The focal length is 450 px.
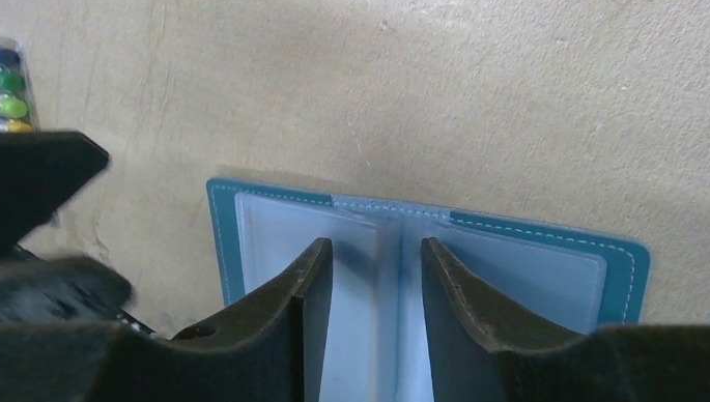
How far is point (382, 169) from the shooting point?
0.153 m

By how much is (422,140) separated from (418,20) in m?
0.036

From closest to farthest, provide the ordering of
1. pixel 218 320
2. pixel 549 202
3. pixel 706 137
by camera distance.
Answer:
1. pixel 218 320
2. pixel 706 137
3. pixel 549 202

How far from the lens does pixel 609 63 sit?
4.41 inches

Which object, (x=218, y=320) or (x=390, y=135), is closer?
(x=218, y=320)

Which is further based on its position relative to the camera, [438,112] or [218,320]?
[438,112]

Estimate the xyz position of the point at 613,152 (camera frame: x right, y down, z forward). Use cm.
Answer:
(7.0, -1.3, 11.8)

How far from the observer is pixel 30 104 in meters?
0.240

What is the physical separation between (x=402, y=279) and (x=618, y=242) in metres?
0.071

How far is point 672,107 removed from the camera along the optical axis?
108mm

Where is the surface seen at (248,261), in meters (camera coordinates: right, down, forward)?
(-0.045, 0.026, 0.194)

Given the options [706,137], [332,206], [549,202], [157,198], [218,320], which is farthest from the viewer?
[157,198]

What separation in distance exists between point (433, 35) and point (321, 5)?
39mm

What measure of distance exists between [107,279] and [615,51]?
0.408 feet

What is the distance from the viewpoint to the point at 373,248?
0.159 meters

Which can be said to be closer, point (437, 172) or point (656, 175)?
point (656, 175)

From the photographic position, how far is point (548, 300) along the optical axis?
0.452 ft

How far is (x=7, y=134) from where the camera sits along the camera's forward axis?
126 mm

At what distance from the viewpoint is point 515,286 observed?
142 mm

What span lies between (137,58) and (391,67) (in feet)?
0.380

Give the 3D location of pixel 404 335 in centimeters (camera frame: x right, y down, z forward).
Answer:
(1.9, 5.0, 16.7)

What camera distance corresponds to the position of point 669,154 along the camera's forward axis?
112 mm

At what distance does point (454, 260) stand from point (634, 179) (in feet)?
0.177
